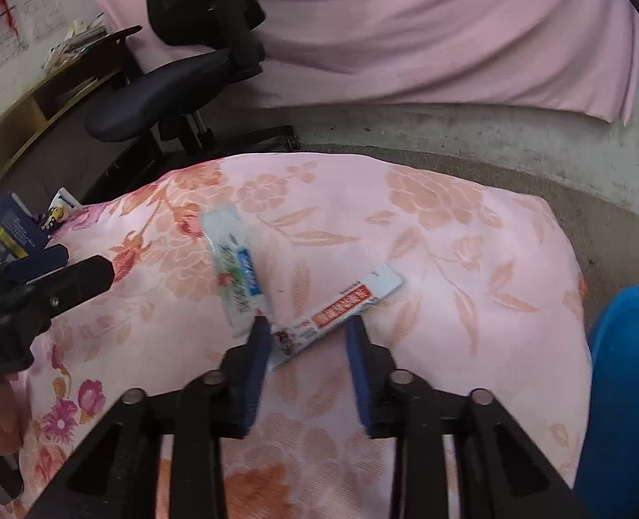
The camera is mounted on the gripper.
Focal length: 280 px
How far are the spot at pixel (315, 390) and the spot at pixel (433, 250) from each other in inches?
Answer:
3.6 inches
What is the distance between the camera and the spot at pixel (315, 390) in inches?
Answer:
4.2 inches
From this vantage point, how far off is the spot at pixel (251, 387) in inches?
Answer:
3.1 inches
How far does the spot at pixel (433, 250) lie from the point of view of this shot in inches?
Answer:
5.4 inches
